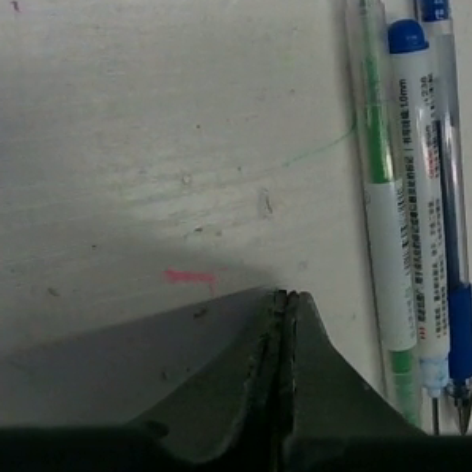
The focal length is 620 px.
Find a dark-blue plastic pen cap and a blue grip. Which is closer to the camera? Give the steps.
Dark-blue plastic pen cap: at (406, 37), depth ~ 14.9 cm
Blue grip: at (458, 298), depth ~ 17.8 cm
Depths: 14.9 < 17.8
Answer: dark-blue plastic pen cap
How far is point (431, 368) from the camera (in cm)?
17.8
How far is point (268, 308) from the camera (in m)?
0.130
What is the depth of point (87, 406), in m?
0.128
